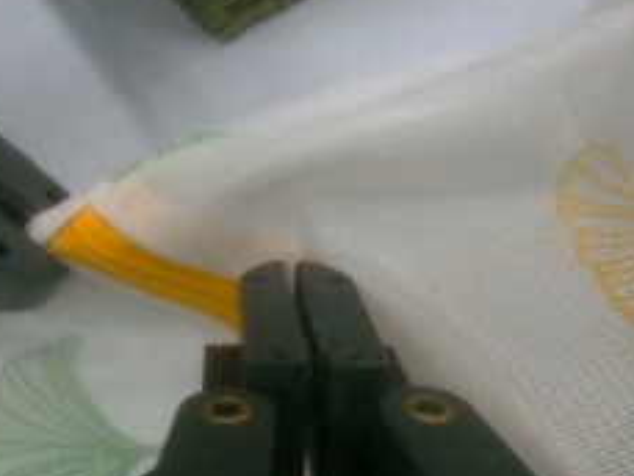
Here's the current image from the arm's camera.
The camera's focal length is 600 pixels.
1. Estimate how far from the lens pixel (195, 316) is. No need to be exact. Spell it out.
fourteen centimetres
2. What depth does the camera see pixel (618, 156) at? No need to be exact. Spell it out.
sixteen centimetres
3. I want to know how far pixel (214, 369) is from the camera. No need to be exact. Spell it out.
eight centimetres
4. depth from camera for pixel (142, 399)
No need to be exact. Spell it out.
thirteen centimetres
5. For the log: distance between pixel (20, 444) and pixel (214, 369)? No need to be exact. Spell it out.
seven centimetres
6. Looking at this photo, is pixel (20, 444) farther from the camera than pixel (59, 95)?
no
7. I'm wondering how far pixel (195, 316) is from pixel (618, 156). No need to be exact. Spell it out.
eleven centimetres
